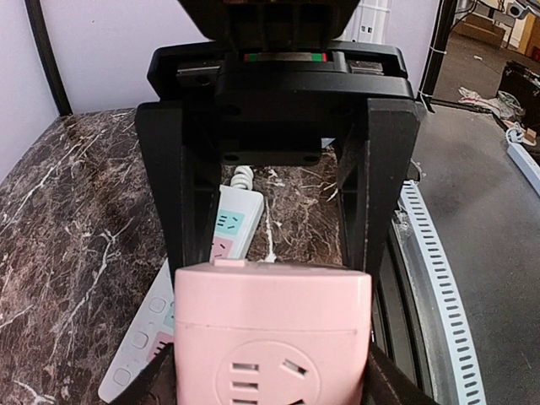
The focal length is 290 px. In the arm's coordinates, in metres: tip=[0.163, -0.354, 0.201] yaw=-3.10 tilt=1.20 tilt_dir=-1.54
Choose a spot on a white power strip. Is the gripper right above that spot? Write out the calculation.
White power strip: pixel (150, 331)
Going straight down, the gripper lands at: (269, 356)
Gap right in the picture ≈ -0.114 m
Gap up in the picture ≈ 0.062 m
Picture right, in the arm's axes = (cos(yaw), sin(yaw)) = (cos(-3.10), sin(-3.10)) = (-0.999, -0.042)
Picture up, in the arm's axes = (-sin(yaw), cos(yaw)) = (0.042, -0.999)
Move = gap right · picture right + gap up · picture up = -0.114 · (-0.999, -0.042) + 0.062 · (0.042, -0.999) = (0.116, -0.057) m
Goal = tip + move = (0.163, -0.354) + (0.116, -0.057) = (0.279, -0.411) m
Distance to move = √(0.116² + (-0.057)²) = 0.129 m
Lined up (within 0.02 m)? 0.129 ≥ 0.02, so no
